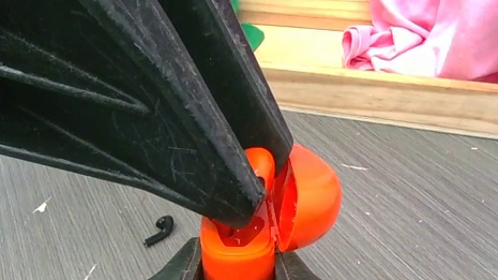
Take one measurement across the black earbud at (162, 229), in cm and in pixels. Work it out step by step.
Real span ≈ 2.9 cm
Opposite edges: (152, 246), (171, 215)
Span in pixels = √((171 − 152)² + (246 − 215)²) = 36 px
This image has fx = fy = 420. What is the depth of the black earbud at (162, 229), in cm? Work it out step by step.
Depth = focal length × real span ÷ span in pixels = 420 × 2.9 ÷ 36 = 33.8 cm
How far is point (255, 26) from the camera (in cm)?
64.3
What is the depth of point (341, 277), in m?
0.31
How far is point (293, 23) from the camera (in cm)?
62.8
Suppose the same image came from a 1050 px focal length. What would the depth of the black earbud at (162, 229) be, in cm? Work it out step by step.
Depth = focal length × real span ÷ span in pixels = 1050 × 2.9 ÷ 36 = 84.6 cm
